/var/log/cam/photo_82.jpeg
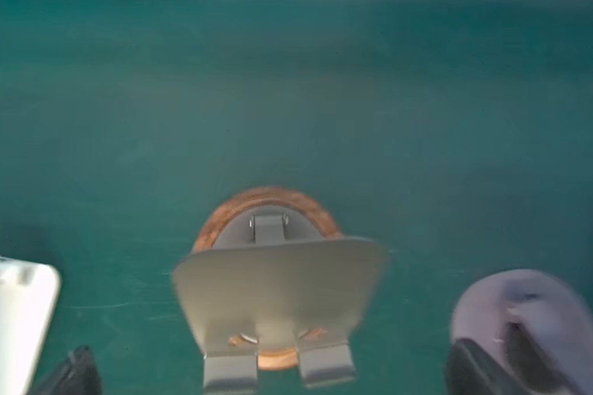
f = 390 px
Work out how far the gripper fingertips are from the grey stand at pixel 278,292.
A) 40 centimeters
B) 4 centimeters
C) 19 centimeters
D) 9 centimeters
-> B)
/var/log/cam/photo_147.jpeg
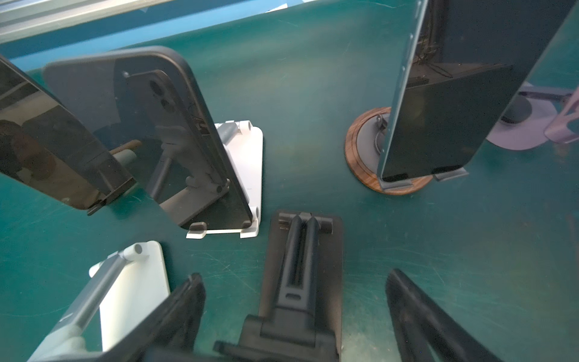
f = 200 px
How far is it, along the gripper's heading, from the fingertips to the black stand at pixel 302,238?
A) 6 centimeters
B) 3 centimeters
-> A)
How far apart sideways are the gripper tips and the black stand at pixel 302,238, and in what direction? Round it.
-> Right by 1 centimeter
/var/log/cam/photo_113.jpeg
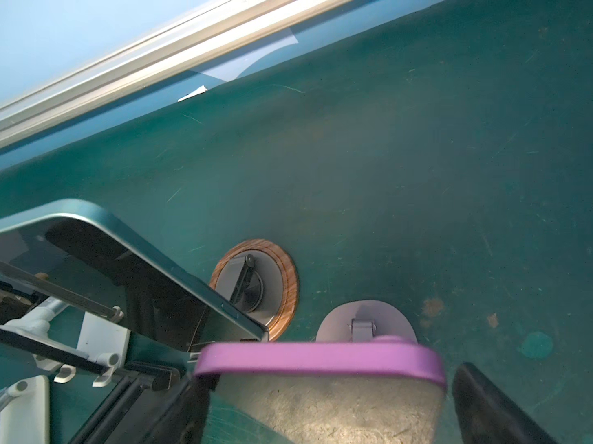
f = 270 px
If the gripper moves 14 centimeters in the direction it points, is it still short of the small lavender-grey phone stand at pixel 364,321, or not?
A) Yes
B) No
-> B)
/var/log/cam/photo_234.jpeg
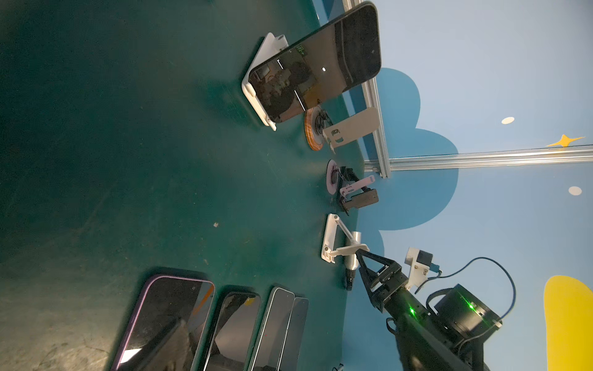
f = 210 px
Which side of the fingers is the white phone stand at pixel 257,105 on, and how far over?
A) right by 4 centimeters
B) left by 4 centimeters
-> B)
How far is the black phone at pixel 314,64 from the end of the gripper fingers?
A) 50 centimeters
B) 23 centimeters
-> B)
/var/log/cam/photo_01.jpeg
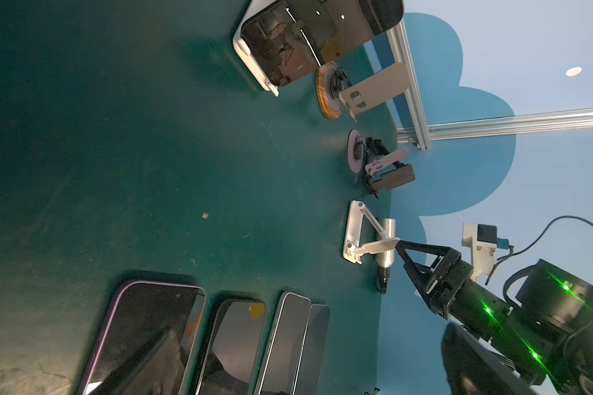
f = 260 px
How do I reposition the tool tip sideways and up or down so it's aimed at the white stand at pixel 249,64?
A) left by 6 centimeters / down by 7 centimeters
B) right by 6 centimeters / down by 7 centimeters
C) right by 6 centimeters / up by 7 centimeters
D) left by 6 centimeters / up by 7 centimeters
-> D)
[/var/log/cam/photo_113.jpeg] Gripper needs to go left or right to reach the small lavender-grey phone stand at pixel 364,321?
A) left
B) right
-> B)
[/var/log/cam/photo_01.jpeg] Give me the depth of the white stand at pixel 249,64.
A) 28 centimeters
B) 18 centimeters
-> A)
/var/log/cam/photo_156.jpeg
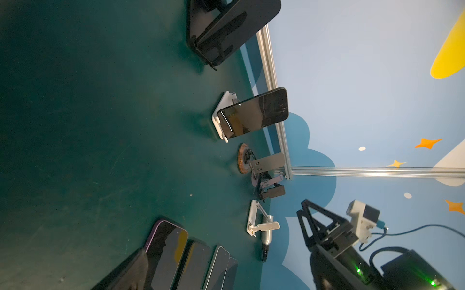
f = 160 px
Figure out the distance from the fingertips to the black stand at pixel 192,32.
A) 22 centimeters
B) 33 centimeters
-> B)
